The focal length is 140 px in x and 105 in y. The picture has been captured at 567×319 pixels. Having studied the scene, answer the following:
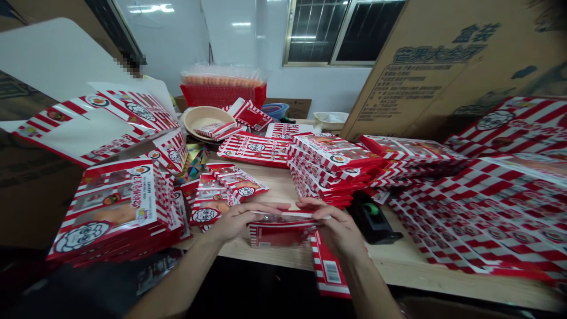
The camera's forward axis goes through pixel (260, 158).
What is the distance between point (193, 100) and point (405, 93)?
922mm

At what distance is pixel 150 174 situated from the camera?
1.078 ft

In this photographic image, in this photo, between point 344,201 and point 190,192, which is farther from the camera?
point 190,192

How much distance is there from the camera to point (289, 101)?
1.880 m

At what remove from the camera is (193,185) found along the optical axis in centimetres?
51.0

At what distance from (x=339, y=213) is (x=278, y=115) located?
87.1cm

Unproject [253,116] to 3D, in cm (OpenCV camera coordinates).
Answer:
(-3.8, -30.8, 77.6)

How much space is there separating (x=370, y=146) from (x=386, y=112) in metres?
0.152

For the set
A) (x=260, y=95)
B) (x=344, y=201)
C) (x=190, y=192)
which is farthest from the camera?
(x=260, y=95)

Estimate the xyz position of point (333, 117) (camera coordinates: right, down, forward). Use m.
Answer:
(0.559, -0.416, 1.062)

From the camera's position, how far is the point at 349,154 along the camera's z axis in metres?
0.328

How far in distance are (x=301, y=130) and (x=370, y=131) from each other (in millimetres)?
349

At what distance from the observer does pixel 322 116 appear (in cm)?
106.2

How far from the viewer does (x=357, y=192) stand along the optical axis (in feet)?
1.417

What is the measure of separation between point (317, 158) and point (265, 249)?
330 mm

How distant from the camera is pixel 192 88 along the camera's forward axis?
0.765m

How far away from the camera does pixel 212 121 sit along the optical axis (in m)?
0.771

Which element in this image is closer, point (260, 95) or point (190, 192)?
point (190, 192)

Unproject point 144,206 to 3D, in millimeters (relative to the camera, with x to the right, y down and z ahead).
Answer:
(-211, 116, 255)

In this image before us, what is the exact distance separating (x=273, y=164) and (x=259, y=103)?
0.494 m

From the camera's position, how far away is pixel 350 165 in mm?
306

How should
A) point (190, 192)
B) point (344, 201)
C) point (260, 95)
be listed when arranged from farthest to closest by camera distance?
point (260, 95), point (190, 192), point (344, 201)
